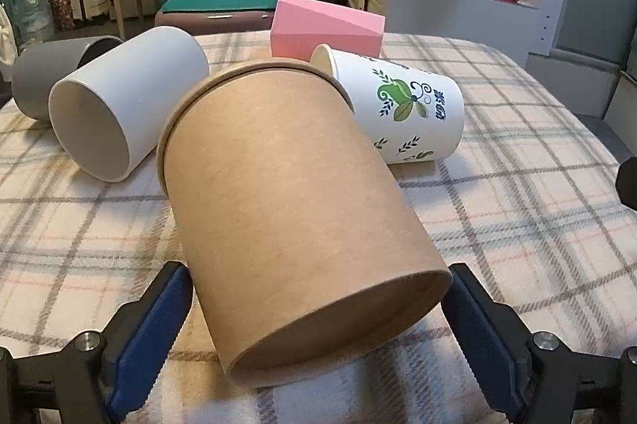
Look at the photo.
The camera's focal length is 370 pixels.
[request] Were the plain white cup at <110, 110> swapped with the brown paper cup at <307, 251>, would the plain white cup at <110, 110> move toward the right side of the frame?
[reply] yes
[request] Which is horizontally closer to the left edge of the image, the brown paper cup at <307, 251> or the plain white cup at <110, 110>?
[reply] the plain white cup
[request] Subtracting the camera distance of the brown paper cup at <307, 251> from that of the plain white cup at <110, 110>, is the result negative or positive?
[reply] positive
